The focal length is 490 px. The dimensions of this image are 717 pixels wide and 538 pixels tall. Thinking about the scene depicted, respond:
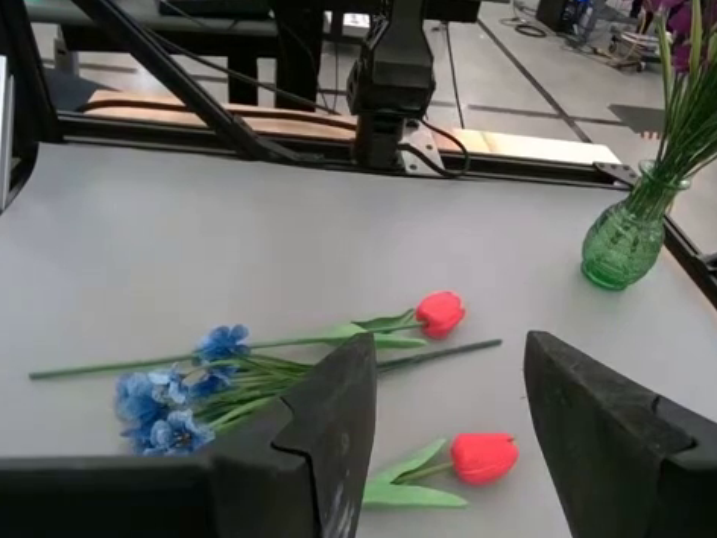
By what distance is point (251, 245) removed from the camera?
486 millimetres

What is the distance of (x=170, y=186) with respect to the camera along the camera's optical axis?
1.752 feet

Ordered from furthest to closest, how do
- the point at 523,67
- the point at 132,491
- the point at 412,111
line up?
the point at 523,67 > the point at 412,111 > the point at 132,491

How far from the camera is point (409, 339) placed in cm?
39.8

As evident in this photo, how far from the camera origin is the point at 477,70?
3298 mm

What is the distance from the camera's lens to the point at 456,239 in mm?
533

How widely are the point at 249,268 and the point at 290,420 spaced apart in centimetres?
40.8

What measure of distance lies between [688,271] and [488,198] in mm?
253

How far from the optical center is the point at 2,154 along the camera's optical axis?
0.480 meters

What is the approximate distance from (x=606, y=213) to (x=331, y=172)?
31.3 cm

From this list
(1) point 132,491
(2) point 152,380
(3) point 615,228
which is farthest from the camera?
(3) point 615,228

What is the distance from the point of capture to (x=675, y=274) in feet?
1.775

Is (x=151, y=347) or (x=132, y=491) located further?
(x=151, y=347)

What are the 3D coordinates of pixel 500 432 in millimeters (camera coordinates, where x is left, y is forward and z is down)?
(-109, 365, 125)

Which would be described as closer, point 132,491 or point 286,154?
point 132,491

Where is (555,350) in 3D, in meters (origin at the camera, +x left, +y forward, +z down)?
(-0.037, 0.090, 0.015)

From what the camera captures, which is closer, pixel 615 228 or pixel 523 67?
pixel 615 228

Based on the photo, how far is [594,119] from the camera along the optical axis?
2.983m

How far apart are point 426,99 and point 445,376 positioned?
30.3 centimetres

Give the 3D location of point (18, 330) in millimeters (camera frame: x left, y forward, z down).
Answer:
(251, 387, 46)

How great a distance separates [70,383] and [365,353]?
341mm

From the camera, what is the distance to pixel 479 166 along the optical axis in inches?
25.59

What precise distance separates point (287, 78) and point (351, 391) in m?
0.834
